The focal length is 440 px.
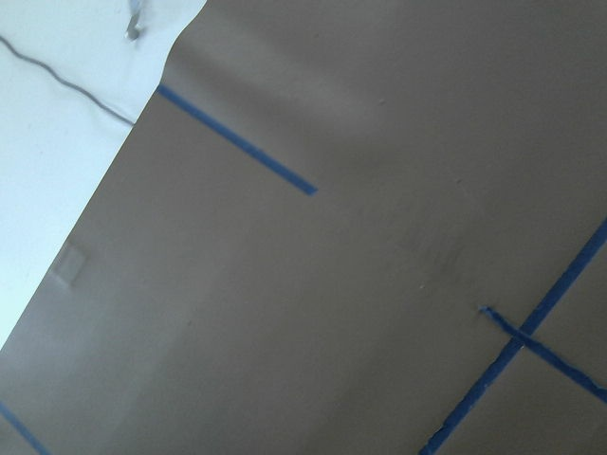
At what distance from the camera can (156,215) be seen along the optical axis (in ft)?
1.44

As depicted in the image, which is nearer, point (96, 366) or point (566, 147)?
point (566, 147)

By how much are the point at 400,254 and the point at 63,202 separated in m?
0.45

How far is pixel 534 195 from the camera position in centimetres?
35.0

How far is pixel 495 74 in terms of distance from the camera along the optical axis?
0.36m

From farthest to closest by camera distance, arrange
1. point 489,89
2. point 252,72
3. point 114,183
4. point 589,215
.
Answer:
point 114,183 > point 252,72 > point 489,89 > point 589,215

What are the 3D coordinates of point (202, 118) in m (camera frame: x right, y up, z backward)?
(-0.098, 0.108, -0.428)

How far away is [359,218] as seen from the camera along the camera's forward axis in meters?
0.39

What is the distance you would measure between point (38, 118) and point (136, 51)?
170mm

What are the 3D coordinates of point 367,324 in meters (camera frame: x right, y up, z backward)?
(0.055, -0.082, -0.381)

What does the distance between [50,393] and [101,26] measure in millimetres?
449

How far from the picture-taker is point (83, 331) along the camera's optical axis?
459 mm

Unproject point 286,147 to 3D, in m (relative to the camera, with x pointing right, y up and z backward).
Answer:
(-0.016, 0.076, -0.405)

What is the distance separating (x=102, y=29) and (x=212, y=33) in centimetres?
22.9

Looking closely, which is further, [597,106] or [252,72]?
[252,72]

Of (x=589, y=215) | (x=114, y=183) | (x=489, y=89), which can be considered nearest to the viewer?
(x=589, y=215)

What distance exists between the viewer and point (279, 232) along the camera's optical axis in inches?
15.93

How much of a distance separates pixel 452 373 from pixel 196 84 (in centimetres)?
35.1

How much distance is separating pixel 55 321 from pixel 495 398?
0.43 m

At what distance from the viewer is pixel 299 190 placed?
40.0 cm

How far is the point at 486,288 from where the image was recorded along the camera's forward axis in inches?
14.05

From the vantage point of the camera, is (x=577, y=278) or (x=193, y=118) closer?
(x=577, y=278)

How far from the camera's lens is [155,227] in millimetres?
439
